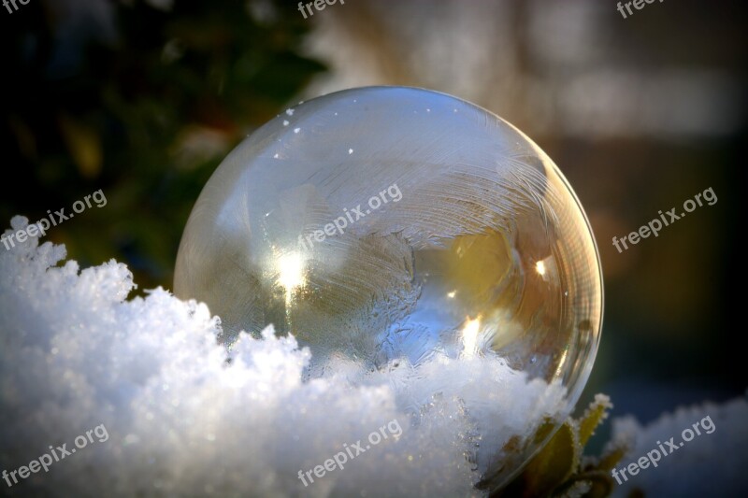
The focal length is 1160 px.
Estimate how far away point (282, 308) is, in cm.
18.6
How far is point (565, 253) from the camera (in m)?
0.20
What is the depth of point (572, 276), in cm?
19.9
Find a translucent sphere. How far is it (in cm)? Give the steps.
Pixel: (398, 240)
Endpoints: (196, 203), (600, 277)
Apparent size = sqrt((600 - 196)^2 + (277 - 203)^2) = 411 px
True size ≈ 6.7 cm
Depth = focal length * true size / apparent size = 1160 * 6.7 / 411 = 18.9 cm
